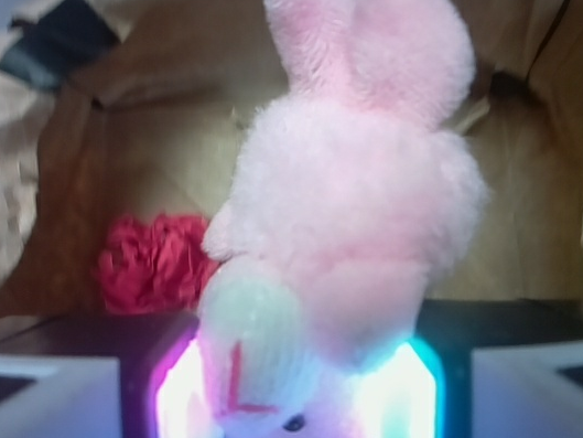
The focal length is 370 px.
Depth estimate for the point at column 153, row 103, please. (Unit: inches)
8.4 inches or so.

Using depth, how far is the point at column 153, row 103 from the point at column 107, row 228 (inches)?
Estimated: 3.1 inches.

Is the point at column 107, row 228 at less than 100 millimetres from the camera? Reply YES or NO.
NO

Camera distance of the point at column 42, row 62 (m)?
Close to 0.113 metres.

